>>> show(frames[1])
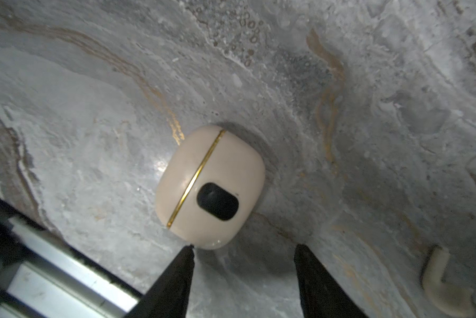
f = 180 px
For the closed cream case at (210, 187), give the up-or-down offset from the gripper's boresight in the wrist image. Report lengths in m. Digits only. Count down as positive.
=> -0.040
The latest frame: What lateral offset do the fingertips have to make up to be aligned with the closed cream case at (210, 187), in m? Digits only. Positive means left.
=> 0.014
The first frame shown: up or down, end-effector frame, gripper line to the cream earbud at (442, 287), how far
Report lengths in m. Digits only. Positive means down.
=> 0.018
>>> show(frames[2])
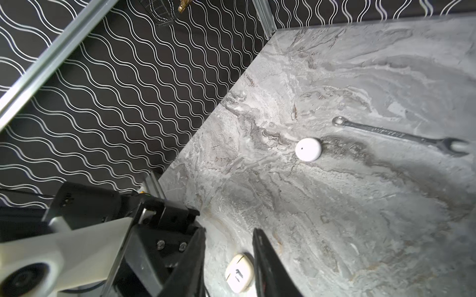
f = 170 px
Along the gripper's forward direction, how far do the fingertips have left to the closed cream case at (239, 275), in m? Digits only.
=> 0.110
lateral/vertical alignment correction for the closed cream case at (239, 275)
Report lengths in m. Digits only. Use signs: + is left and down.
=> [-0.021, 0.253]
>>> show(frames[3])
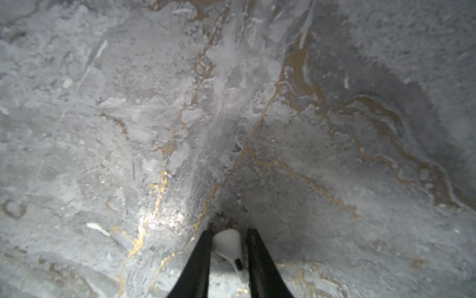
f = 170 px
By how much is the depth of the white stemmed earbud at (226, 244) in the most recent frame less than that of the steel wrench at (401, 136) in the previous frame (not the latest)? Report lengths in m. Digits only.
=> 0.191
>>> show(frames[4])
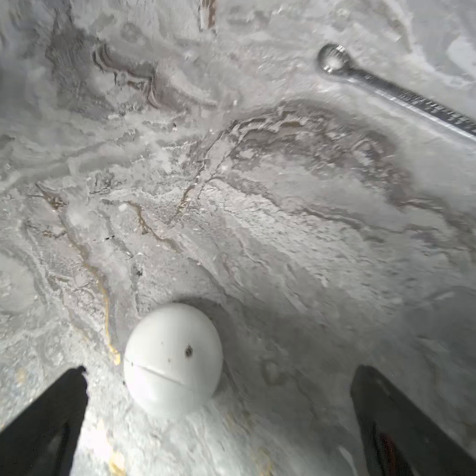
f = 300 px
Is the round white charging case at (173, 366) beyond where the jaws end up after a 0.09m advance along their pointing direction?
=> no
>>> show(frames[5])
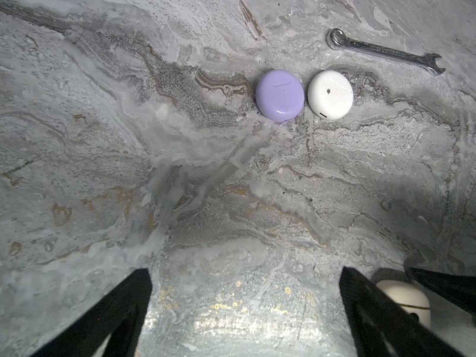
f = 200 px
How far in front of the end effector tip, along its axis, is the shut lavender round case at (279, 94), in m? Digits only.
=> 0.140
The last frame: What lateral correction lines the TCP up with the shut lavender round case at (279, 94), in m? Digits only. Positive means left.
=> -0.034
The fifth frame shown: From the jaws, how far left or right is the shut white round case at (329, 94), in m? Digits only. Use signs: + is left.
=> -0.088
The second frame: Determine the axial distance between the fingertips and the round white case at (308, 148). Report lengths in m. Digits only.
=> 0.235
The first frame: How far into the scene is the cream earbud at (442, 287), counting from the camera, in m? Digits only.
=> 0.098
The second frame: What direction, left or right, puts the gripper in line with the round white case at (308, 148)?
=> right
